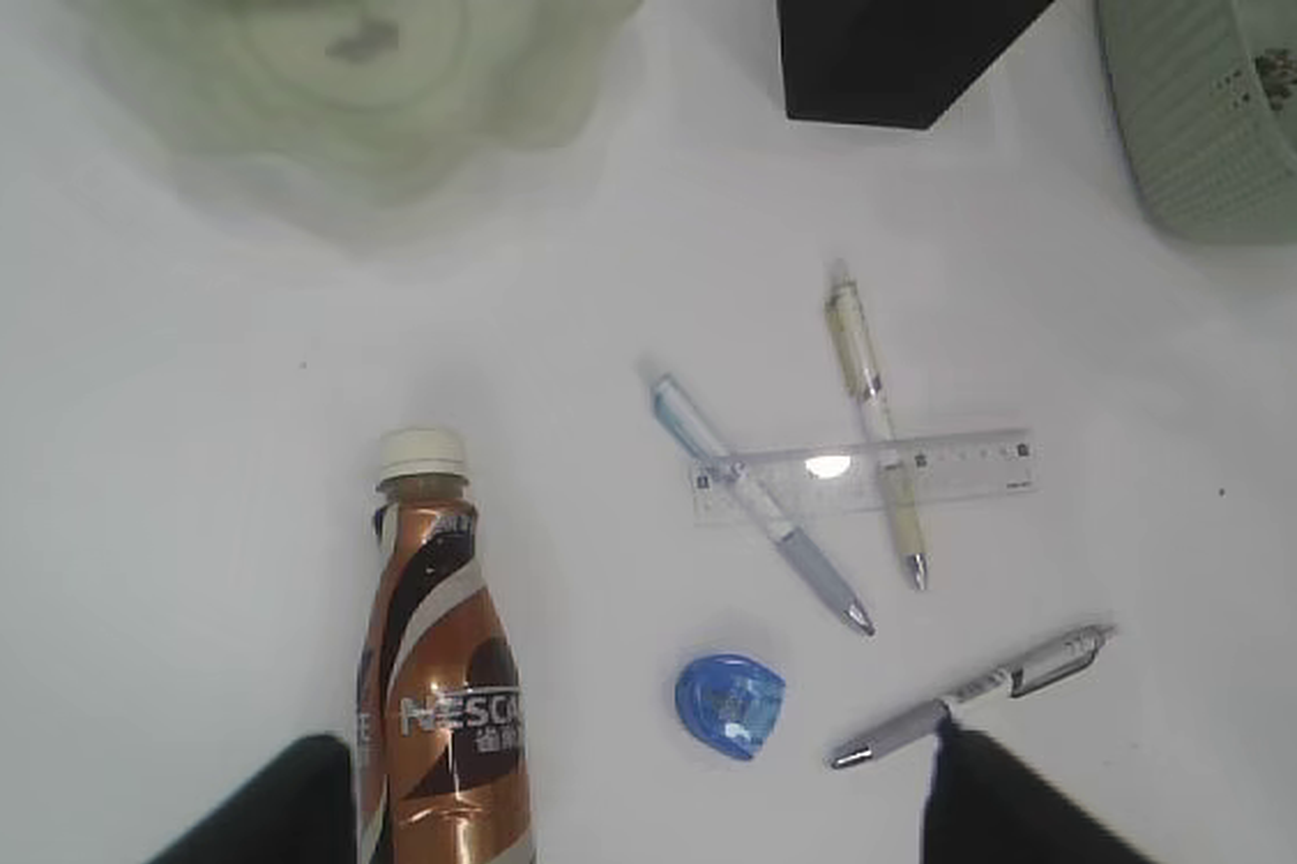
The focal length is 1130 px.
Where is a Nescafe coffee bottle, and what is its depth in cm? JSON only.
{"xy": [445, 690], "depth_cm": 37.6}
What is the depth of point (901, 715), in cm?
47.2
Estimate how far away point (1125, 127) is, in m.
0.548
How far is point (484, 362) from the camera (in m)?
0.457
